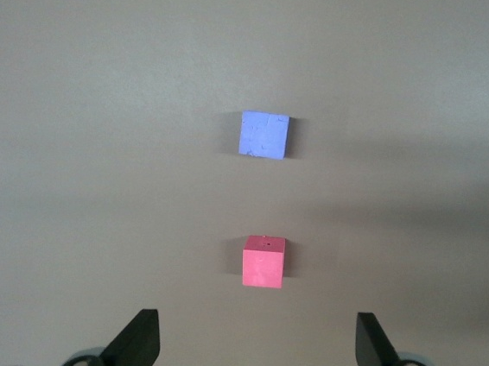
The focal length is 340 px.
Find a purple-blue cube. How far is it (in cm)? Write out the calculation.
Pixel: (263, 134)
Edge pixels: (241, 132), (286, 137)
Span in the image = √((286 - 241)² + (137 - 132)²) = 45 px
Physical span ≈ 6.1 cm
Depth = focal length × physical span / span in the image = 340 × 6.1 / 45 = 46.1 cm
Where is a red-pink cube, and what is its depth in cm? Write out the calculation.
Pixel: (263, 250)
Edge pixels: (261, 286), (264, 236)
Span in the image = √((264 - 261)² + (286 - 236)²) = 50 px
Physical span ≈ 7.9 cm
Depth = focal length × physical span / span in the image = 340 × 7.9 / 50 = 53.7 cm
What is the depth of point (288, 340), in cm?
59.8
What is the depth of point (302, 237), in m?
0.546
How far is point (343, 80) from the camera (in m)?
0.480
